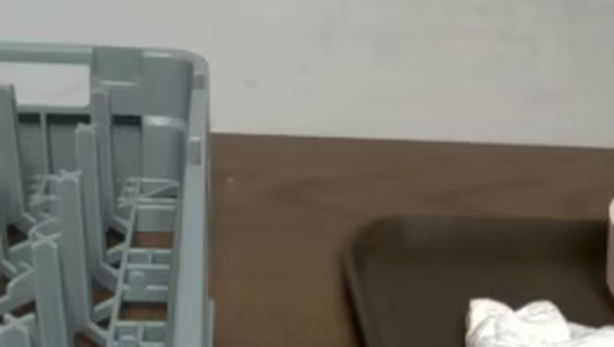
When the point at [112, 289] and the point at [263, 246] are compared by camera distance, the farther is the point at [263, 246].
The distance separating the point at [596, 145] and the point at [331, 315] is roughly 0.34m.
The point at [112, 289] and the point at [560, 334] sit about 0.23m from each other.
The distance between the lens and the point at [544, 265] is 0.48m.
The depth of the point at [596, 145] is 0.66m.
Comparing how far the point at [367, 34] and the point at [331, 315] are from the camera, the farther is the point at [367, 34].
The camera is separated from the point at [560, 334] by 0.37m.
